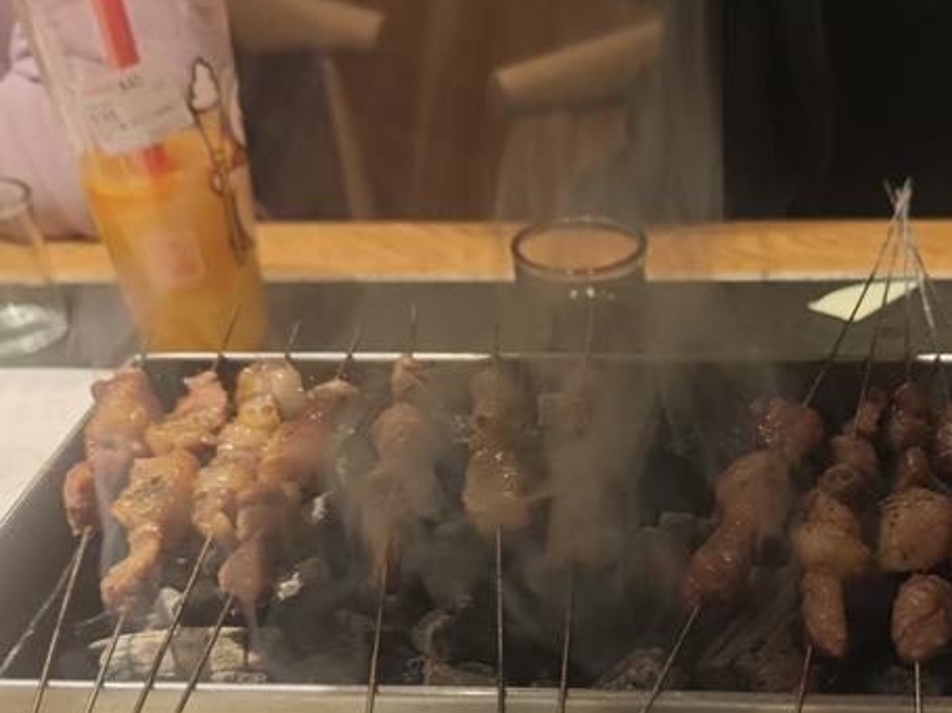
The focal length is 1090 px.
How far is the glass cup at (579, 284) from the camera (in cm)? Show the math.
Opposite edges: (514, 280), (645, 280)
True size ~ 6.7 cm
Size in the image = 645 - 514 = 131 px
Depth = focal length * true size / size in the image = 1090 * 6.7 / 131 = 55.7 cm
